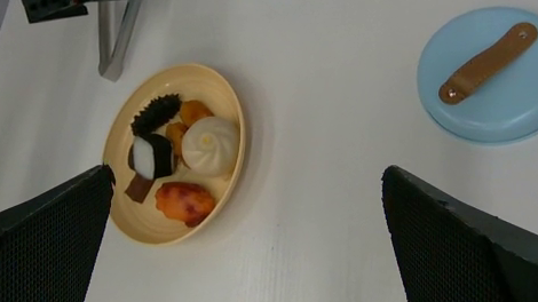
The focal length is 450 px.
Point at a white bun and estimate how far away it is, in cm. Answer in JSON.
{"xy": [210, 145], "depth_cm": 42.1}
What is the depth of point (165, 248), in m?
0.466
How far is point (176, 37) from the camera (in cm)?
56.5
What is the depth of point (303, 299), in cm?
37.4
